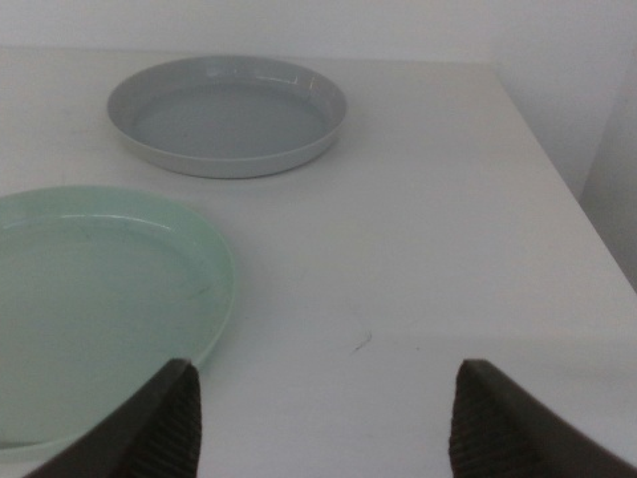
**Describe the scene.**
Two shallow round dishes, one pale green and one grey, sit on the left side of a plain white surface. The right side of the surface is empty apart from a small dark mark near the middle. Two dark gripper fingers show at the bottom edge.

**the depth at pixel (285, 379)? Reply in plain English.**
It's roughly 11.0 in from the lens.

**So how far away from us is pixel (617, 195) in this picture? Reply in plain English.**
That's 24.7 in.

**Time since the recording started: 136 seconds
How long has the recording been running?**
136 seconds

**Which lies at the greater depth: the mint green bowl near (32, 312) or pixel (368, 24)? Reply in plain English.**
I think pixel (368, 24).

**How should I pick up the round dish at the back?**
Grip it by the rim

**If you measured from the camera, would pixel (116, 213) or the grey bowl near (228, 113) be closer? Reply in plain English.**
The closer one is pixel (116, 213).

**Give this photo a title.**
Two Round Dishes on White

